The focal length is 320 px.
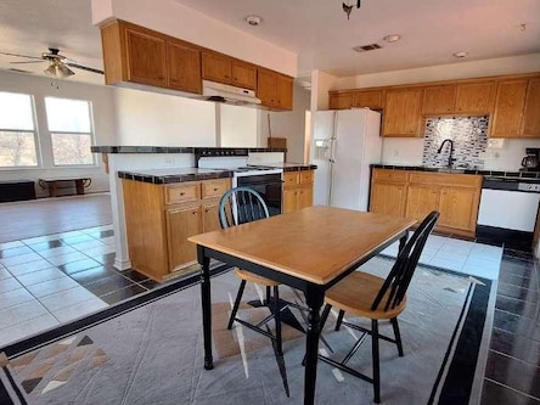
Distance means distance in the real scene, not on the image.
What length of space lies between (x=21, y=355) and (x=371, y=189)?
14.9 feet

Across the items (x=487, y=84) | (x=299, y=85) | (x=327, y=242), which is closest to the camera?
(x=327, y=242)

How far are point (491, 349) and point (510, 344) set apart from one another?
162 mm

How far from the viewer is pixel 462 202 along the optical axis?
4.23 m

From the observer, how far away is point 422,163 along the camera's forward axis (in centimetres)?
497

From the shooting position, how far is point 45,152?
23.1ft

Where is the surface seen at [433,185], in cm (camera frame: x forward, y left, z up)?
(443, -236, 24)

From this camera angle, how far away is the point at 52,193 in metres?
6.98

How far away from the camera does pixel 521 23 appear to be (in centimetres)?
302

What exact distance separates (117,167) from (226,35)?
1.84 meters

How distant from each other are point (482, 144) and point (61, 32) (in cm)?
579

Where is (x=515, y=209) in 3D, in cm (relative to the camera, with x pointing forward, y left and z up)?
(384, -308, -9)

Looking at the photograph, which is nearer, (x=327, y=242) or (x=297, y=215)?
(x=327, y=242)

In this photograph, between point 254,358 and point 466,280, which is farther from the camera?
point 466,280

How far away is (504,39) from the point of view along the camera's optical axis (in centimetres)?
347

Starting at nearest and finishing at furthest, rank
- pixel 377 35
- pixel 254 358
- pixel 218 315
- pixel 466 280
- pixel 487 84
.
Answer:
pixel 254 358
pixel 218 315
pixel 466 280
pixel 377 35
pixel 487 84

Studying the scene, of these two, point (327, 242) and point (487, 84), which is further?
point (487, 84)

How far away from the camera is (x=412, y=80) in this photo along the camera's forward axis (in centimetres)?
491

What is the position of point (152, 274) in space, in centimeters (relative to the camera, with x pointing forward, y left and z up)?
(290, 105, -65)

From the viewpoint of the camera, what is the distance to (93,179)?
25.4ft

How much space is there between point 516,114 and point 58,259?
5686 millimetres

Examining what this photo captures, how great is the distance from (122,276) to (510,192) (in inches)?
178

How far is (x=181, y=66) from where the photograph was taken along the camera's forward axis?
3146 mm
